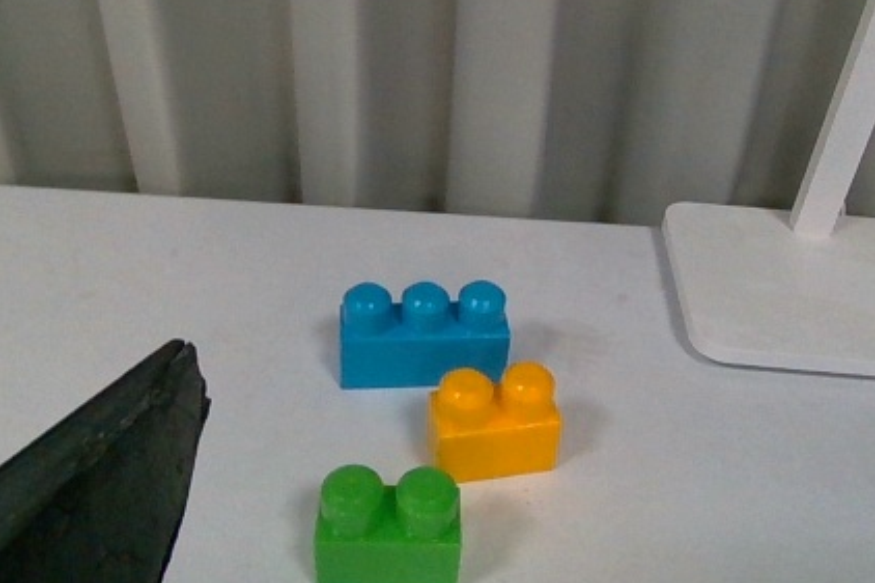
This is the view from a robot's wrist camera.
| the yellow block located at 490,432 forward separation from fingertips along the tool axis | 226 millimeters. |
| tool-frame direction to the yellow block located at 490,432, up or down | Down. |
